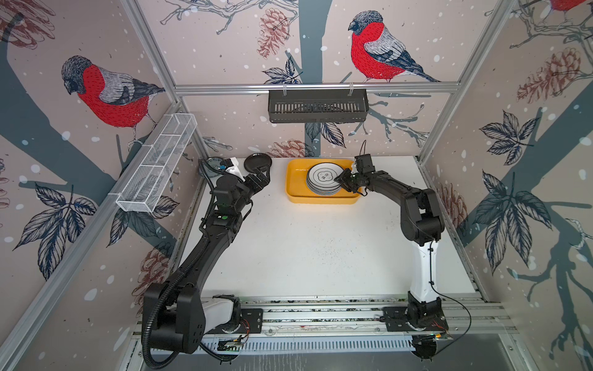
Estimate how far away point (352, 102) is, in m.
0.95
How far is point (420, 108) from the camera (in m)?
1.04
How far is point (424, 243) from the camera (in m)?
0.60
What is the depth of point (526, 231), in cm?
66.8
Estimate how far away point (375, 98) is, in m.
1.01
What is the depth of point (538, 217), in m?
0.63
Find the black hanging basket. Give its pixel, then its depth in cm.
(302, 106), 107.6 cm
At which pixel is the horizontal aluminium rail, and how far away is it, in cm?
(269, 86), 95.6 cm
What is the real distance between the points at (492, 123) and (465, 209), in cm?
35.4
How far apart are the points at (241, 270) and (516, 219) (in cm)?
95.5
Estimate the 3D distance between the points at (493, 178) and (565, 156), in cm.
22.8
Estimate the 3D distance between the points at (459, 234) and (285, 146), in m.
0.91
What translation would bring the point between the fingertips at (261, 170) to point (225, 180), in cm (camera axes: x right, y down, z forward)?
-6.4, 3.2, -18.8
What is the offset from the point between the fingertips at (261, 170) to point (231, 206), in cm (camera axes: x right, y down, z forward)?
-4.7, 10.4, -19.3
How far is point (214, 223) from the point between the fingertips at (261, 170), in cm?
27.0
